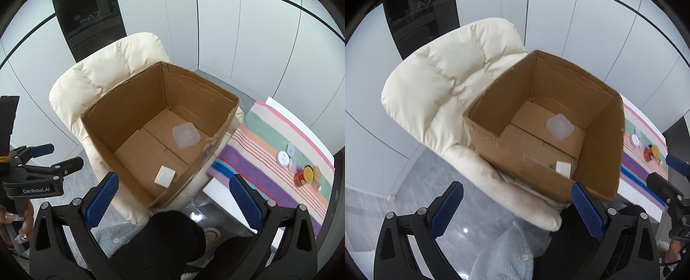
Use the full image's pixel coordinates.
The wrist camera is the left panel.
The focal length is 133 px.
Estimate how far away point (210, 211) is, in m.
0.685
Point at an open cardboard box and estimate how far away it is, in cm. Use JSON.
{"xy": [134, 103], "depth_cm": 39.6}
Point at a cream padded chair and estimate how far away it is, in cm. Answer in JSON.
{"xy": [103, 71], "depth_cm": 40.5}
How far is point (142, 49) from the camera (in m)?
0.438
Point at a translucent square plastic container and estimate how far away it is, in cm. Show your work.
Position in the image: (186, 135)
Opposite edges: (174, 140), (197, 130)
Size in the image = √((197 - 174)² + (140 - 130)²) = 25 px
Real size ≈ 8.2 cm
Distance = focal length × real size / size in the image = 133 × 8.2 / 25 = 43.6 cm
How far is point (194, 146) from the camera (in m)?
0.441
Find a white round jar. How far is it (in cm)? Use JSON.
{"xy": [283, 158], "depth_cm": 32.6}
